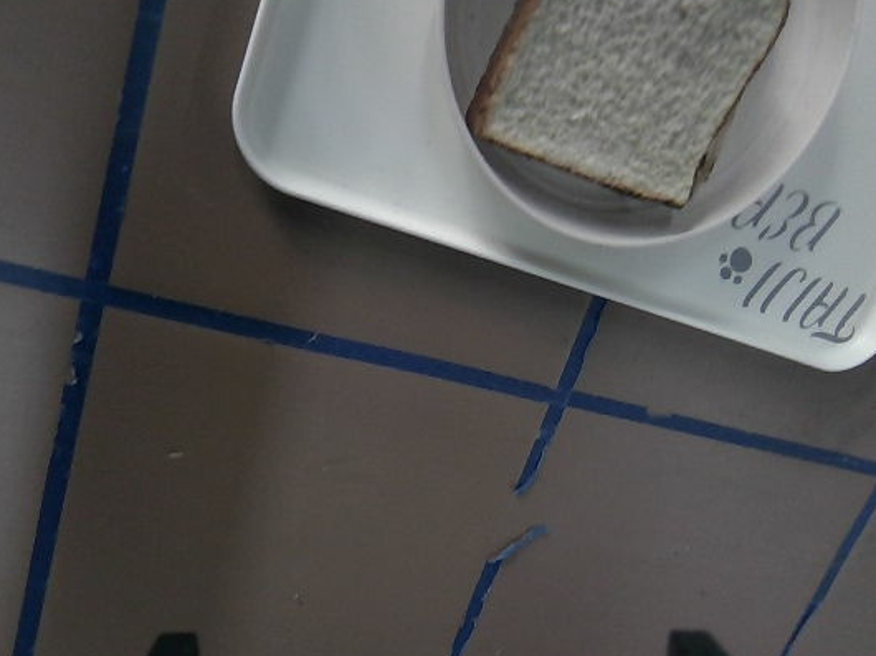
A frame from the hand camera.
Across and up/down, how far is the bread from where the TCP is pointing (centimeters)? 9.1 to the right, then 16.3 up
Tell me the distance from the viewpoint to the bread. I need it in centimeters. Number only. 32.5
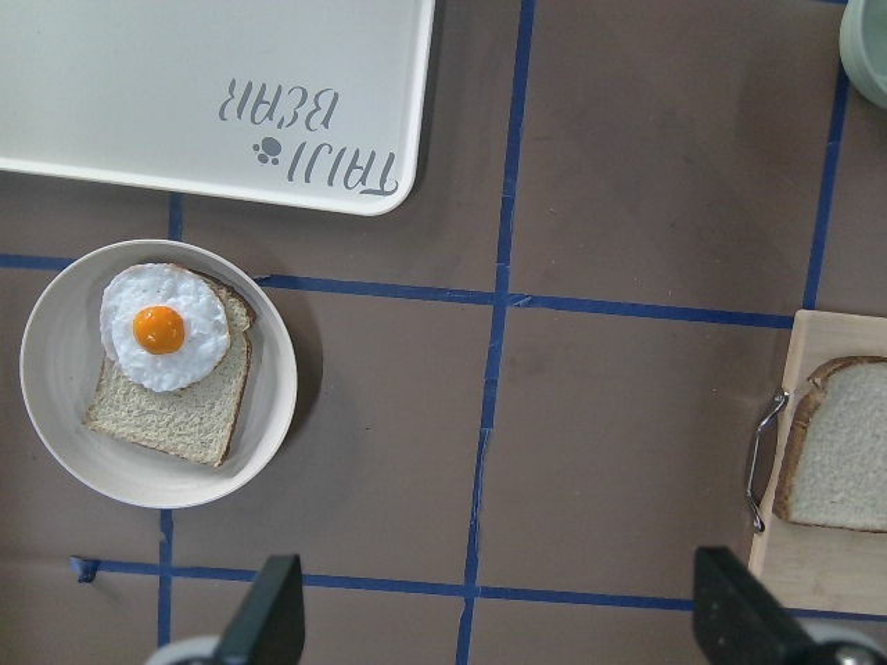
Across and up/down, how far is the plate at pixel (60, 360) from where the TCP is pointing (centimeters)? 30.0 to the left, then 0.2 up
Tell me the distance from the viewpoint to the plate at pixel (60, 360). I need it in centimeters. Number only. 47.7
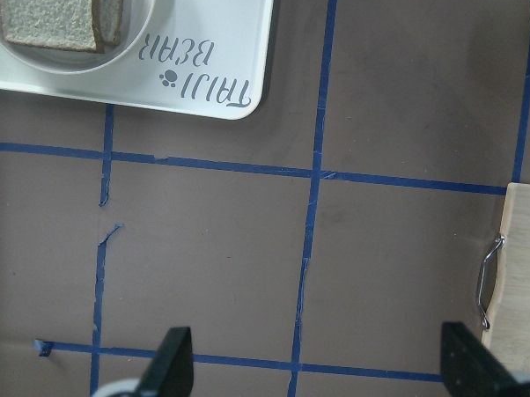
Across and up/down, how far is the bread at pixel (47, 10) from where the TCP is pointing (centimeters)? 26.0 to the left, then 21.1 up
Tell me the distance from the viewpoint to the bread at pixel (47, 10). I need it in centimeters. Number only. 42.7
